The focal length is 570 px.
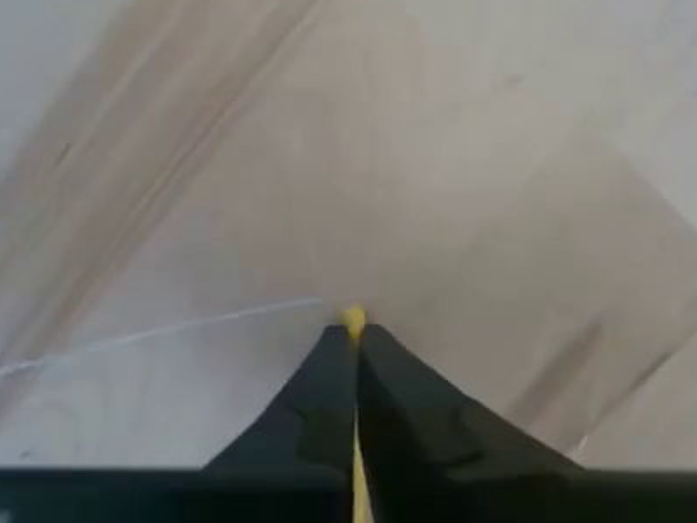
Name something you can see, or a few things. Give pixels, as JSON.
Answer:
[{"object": "yellow rubber band", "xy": [351, 319]}]

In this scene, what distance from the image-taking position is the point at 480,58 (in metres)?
0.081

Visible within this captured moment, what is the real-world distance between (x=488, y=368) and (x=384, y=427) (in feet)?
0.077

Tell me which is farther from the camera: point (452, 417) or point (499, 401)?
point (499, 401)

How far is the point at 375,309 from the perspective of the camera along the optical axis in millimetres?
90

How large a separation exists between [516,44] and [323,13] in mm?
27

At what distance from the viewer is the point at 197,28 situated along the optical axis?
0.075m

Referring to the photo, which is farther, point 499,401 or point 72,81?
point 499,401

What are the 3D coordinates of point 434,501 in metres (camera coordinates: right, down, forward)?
(0.009, 0.026, 0.063)

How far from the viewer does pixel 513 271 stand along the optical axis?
0.091 meters

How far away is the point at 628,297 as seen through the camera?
0.095 m

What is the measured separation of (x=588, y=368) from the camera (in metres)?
0.099

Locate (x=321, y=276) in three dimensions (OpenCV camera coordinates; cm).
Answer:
(-0.4, 0.2, 8.7)

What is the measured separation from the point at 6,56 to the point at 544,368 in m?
0.094

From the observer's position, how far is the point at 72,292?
3.27 inches

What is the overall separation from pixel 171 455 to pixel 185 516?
0.214ft

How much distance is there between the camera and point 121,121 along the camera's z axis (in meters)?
0.077
